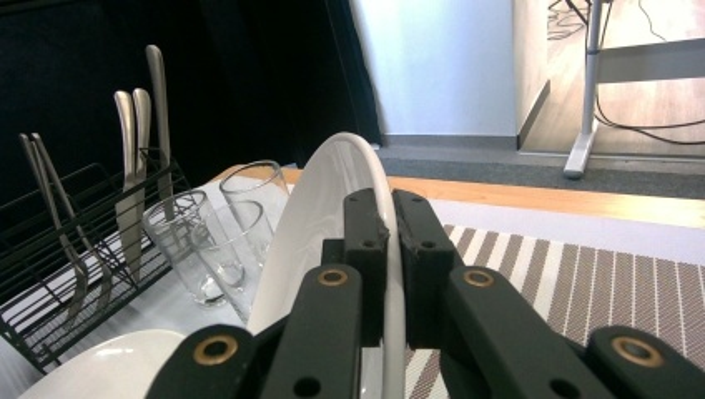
Input: Work out which of point column 418, row 187 and point column 449, row 35 is closer to the camera.
Output: The nearer one is point column 418, row 187.
Input: Any idea how far point column 544, row 70 is from point column 49, row 206, in feet? Round it.
Output: Approximately 8 ft.
Input: Check which of point column 203, row 115 and point column 414, row 20 is farther from the camera.
Output: The more distant is point column 414, row 20.
